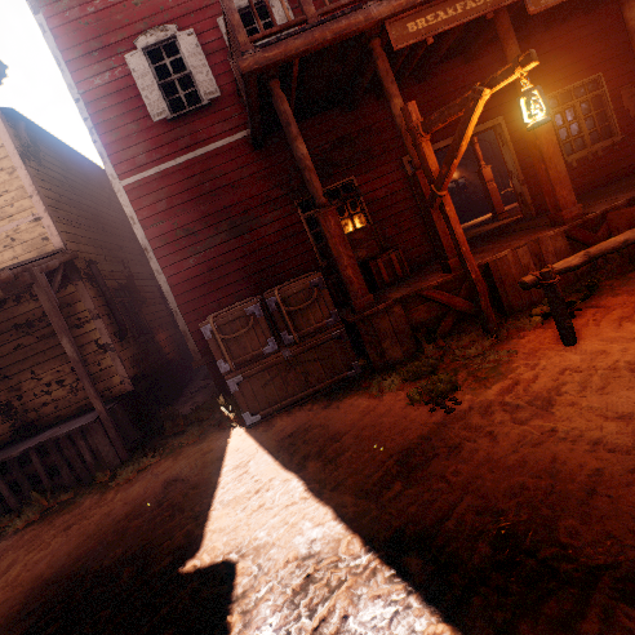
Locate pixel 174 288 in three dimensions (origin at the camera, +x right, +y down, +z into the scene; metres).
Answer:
(-3.07, -0.62, 8.82)

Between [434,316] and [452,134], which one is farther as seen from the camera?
[452,134]

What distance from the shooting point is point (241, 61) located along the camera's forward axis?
5500 mm

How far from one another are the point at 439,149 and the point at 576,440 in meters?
7.65

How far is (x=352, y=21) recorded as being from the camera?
561 cm

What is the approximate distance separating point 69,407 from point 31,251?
3336 mm

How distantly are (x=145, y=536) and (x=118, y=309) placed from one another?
19.7 ft

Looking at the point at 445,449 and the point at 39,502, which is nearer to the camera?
the point at 445,449

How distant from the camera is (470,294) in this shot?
663 cm

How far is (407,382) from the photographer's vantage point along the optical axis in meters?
5.53

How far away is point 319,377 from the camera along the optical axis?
660cm

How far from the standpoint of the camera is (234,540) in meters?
3.62

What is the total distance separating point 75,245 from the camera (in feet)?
29.5

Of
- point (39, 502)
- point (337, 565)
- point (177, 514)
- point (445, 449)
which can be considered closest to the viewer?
point (337, 565)

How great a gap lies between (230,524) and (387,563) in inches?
71.6

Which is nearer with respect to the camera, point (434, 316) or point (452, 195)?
point (434, 316)

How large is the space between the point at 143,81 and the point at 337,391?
731 cm

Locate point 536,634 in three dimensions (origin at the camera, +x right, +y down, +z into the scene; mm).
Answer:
(1012, 1469, 1913)

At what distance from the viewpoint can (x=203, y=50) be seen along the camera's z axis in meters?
8.48

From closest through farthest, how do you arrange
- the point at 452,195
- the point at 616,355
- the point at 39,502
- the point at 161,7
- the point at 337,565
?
the point at 337,565 → the point at 616,355 → the point at 39,502 → the point at 161,7 → the point at 452,195

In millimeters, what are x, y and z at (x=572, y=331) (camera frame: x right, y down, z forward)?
(2824, 154, 4645)

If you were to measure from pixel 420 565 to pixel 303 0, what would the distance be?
6.63 metres

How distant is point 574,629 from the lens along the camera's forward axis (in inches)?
73.4
